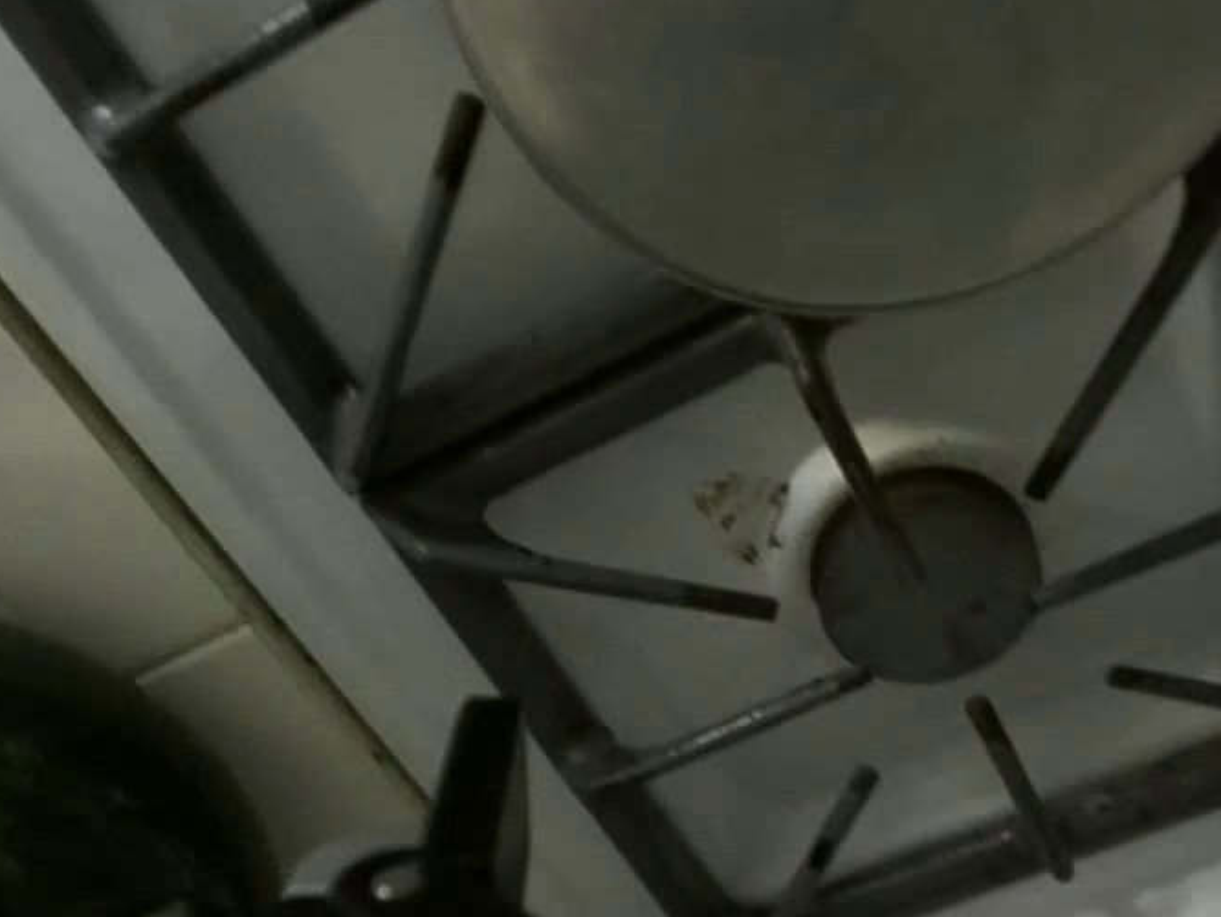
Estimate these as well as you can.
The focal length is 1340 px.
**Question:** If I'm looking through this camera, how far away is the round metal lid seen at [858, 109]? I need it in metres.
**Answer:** 0.229

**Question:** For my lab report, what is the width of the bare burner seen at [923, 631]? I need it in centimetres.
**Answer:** 6.5

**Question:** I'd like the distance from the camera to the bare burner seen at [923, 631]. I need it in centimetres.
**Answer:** 39.7

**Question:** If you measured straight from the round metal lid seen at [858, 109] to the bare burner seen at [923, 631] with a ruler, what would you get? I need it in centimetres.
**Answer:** 19.8

